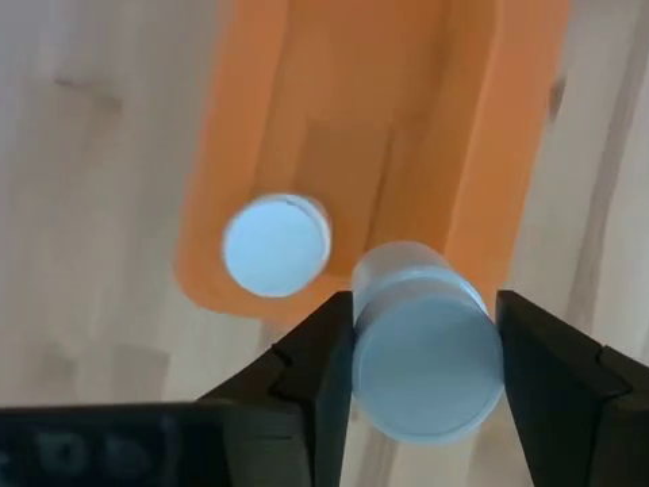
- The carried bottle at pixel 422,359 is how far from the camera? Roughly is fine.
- 9 cm
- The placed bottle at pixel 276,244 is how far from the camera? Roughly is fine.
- 16 cm
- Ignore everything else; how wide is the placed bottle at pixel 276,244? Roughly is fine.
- 4 cm
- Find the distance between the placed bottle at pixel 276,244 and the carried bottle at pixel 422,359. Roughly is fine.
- 8 cm
